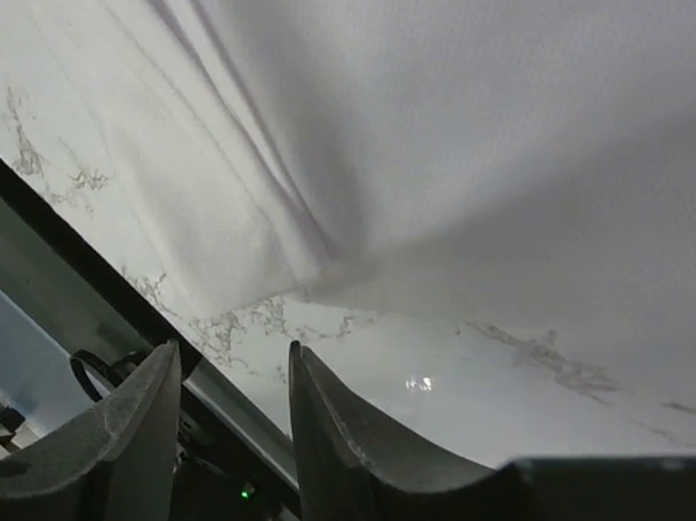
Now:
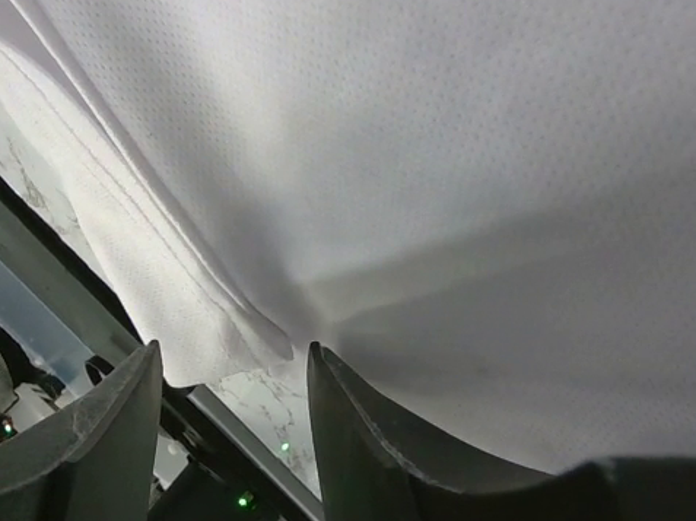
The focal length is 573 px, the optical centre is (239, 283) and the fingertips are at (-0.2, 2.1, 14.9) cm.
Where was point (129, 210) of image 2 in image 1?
[175, 113]
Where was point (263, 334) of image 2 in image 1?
[311, 245]
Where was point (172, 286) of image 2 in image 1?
[210, 200]
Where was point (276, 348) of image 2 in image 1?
[321, 263]
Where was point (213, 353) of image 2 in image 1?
[247, 274]
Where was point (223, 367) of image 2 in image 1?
[256, 289]
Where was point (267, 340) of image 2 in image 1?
[314, 253]
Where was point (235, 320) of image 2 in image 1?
[281, 232]
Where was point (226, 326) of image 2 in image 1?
[269, 240]
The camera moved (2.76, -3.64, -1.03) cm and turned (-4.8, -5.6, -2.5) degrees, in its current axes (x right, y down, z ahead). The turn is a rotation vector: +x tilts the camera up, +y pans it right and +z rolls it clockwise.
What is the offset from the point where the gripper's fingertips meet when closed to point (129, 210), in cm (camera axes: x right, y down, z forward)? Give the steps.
Same point in image 1: (175, 113)
Lens distortion: small
With the camera's turn undone = (175, 113) rotated by (4.8, 5.6, 2.5) degrees = (239, 59)
Shift in y = 59 - 210 = -151 px
Pixels from centre = 59 - 283 = -224 px
Depth = (focal length * move down - pixels from centre * move ahead) / shift = (573 * (-3.64) - (-224) * (-1.03)) / (-151) = (-2085.72 - 230.72) / (-151) = -2316.44 / (-151) = 15.3 cm
Right of the camera = (x - centre x) * depth / focal length = (129 - 239) * 15.3 / 573 = -2.9 cm
Down from the camera = (y - centre y) * depth / focal length = (210 - 283) * 15.3 / 573 = -1.9 cm
Offset = (right, down, depth) - fingertips = (-2.9, -1.9, 15.3) - (-0.2, 2.1, 14.9) = (-2.7, -4.0, 0.4) cm
Between the fingers? no
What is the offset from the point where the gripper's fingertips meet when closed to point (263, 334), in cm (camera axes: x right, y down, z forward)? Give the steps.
Same point in image 1: (311, 245)
Lens distortion: small
With the camera's turn undone = (311, 245) rotated by (4.8, 5.6, 2.5) degrees = (372, 200)
Shift in y = 200 - 334 = -134 px
Pixels from centre = 200 - 283 = -83 px
Depth = (focal length * move down - pixels from centre * move ahead) / shift = (573 * (-3.64) - (-83) * (-1.03)) / (-134) = (-2085.72 - 85.49) / (-134) = -2171.21 / (-134) = 16.2 cm
Right of the camera = (x - centre x) * depth / focal length = (263 - 239) * 16.2 / 573 = 0.7 cm
Down from the camera = (y - centre y) * depth / focal length = (334 - 283) * 16.2 / 573 = 1.4 cm
Offset = (right, down, depth) - fingertips = (0.7, 1.4, 16.2) - (-0.2, 2.1, 14.9) = (0.9, -0.7, 1.3) cm
Between the fingers? maybe
